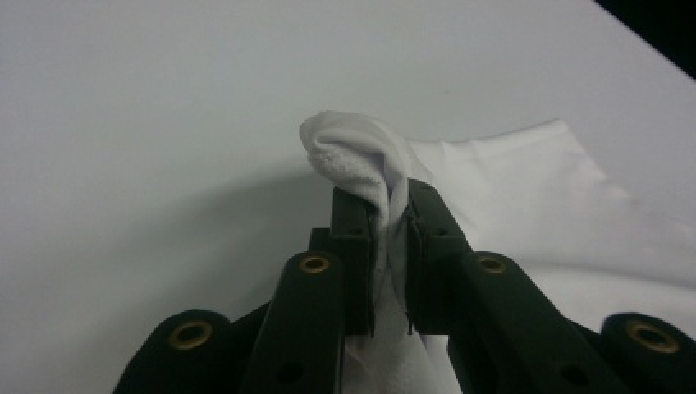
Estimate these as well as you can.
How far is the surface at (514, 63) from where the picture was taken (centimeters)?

Around 27.3 centimeters

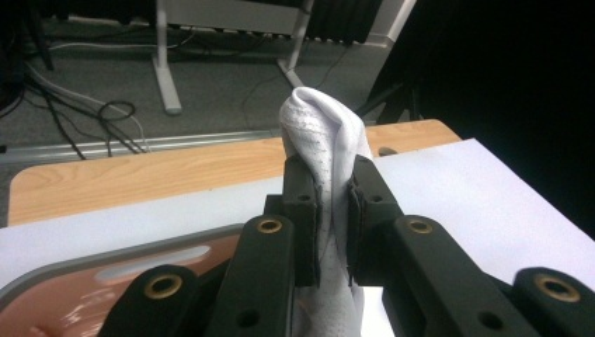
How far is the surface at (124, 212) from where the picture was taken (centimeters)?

Around 32.8 centimeters

